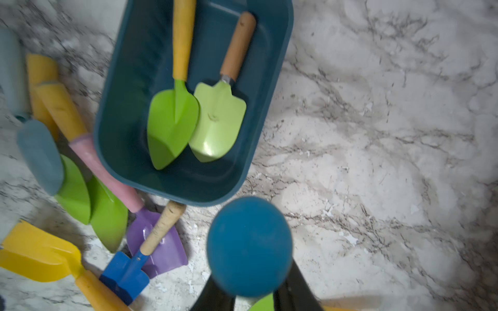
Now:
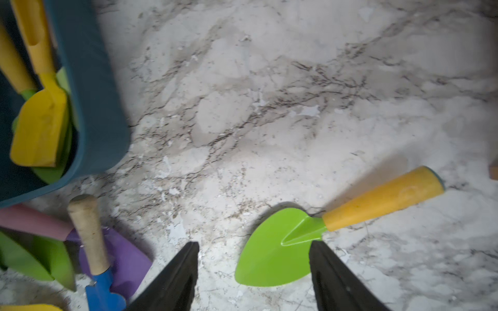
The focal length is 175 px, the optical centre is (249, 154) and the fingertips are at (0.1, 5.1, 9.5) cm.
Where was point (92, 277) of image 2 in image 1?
[137, 252]
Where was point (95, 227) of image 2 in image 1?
[172, 225]
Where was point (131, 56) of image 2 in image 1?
[268, 116]
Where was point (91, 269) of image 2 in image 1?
[141, 247]
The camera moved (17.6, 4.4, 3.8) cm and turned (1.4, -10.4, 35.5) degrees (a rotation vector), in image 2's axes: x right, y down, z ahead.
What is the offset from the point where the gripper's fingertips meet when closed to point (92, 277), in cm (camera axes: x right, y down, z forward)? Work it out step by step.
Match in image 1: (137, 252)
Lens distortion: small
Corrected for the turn = (137, 252) rotated by (-1.4, 10.4, -35.5) degrees = (247, 287)
Parallax in x = 247 - 92 = 155 px
Pixels from centre = 247 - 249 = -2 px
Depth = (focal length · move right - pixels from centre · move ahead) / parallax = (175 · 17.6 - (-2) · 3.8) / 155 = (3080 - (-7.6)) / 155 = 3087.6 / 155 = 19.9 cm
Right of the camera ≈ -18.0 cm
Down from the camera ≈ 13.1 cm
From the fingertips = (right, down, depth) - fingertips = (-18.0, 13.1, 19.9) - (0.1, 5.1, 9.5) = (-18.1, 8.0, 10.4) cm
Would the fingertips close on that exact spot? no
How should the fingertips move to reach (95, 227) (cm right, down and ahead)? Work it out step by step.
Match in image 1: (172, 225)
Lens distortion: small
Corrected for the turn = (172, 225) rotated by (-1.4, 10.4, -35.5) degrees = (259, 249)
Parallax in x = 259 - 95 = 164 px
Pixels from centre = 259 - 249 = 10 px
Depth = (focal length · move right - pixels from centre · move ahead) / parallax = (175 · 17.6 - 10 · 3.8) / 164 = (3080 - 38) / 164 = 3042 / 164 = 18.5 cm
Right of the camera ≈ -16.5 cm
Down from the camera ≈ 7.3 cm
From the fingertips = (right, down, depth) - fingertips = (-16.5, 7.3, 18.5) - (0.1, 5.1, 9.5) = (-16.6, 2.2, 9.0) cm
Would the fingertips close on that exact spot? no
